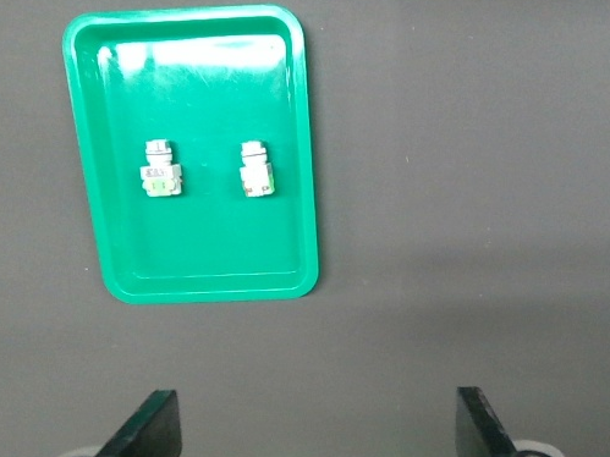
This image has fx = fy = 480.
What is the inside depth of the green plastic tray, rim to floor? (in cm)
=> 3 centimetres.
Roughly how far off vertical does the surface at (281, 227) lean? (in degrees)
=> 89 degrees.
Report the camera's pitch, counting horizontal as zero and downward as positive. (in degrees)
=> 76 degrees.
